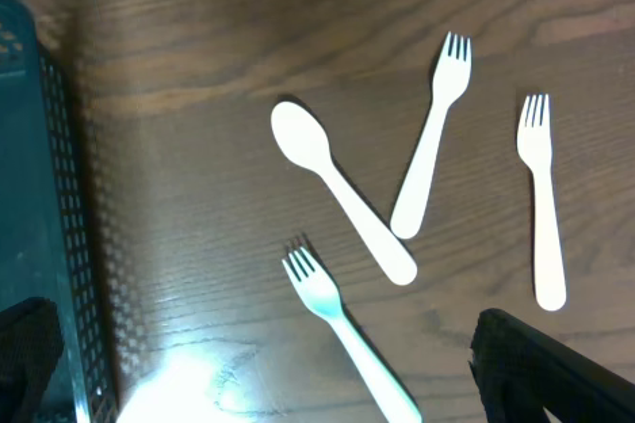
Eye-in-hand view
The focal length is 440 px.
lateral offset of the white fork at (451, 76) from the gripper fingers? I need it in inches. Return JSON. Count right as positive. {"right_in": 5.4}
How far is the white spoon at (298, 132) in front of your fingers, counting only the gripper's forward direction? I need it in inches. Return JSON. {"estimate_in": 9.1}
Relative to the hand, does the white spoon fall on the left or right? Return JSON. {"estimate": "right"}
Robot self-check: advance 6.3 inches in gripper direction; still short of the white fork at (451, 76)? Return JSON. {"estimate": true}
